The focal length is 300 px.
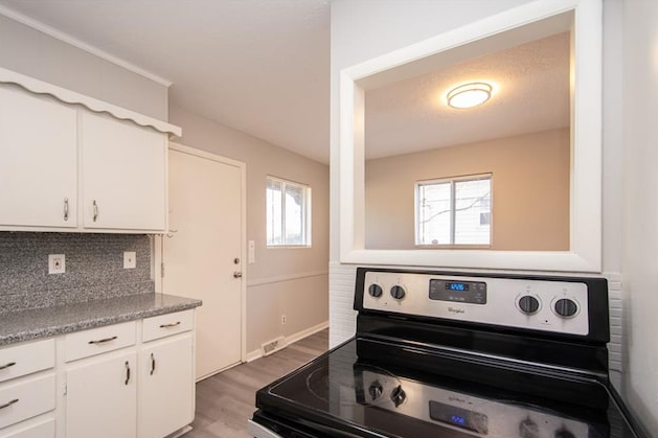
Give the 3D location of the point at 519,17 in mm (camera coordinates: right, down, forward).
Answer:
(574, -608, 915)

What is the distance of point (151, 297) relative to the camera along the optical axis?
2.04m

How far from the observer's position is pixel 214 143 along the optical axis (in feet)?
9.45

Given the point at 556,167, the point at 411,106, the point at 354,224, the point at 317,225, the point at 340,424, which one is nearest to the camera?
the point at 340,424

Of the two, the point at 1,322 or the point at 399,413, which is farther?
the point at 1,322

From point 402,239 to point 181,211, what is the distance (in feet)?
8.85

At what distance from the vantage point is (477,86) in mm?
2165

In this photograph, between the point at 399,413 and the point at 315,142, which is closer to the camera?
the point at 399,413

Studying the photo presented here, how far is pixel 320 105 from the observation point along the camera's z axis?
8.51ft

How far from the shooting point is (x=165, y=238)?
240cm

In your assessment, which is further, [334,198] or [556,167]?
[556,167]

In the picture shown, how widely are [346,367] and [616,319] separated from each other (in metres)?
0.70

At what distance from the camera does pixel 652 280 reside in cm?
57

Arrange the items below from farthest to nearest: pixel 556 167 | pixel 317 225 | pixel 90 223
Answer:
pixel 317 225 > pixel 556 167 > pixel 90 223

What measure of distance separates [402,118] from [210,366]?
2911mm

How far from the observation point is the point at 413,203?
13.1 feet

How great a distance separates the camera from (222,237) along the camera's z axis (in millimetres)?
2901

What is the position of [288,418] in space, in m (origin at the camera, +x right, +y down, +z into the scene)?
(-0.09, 0.44, 0.66)

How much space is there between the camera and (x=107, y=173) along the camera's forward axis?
1.71 metres

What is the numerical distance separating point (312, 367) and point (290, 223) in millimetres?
3109

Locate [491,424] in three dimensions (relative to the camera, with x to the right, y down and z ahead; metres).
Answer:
(0.32, 0.40, 0.59)

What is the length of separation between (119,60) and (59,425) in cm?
200

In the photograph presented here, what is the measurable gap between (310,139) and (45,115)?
2.32m
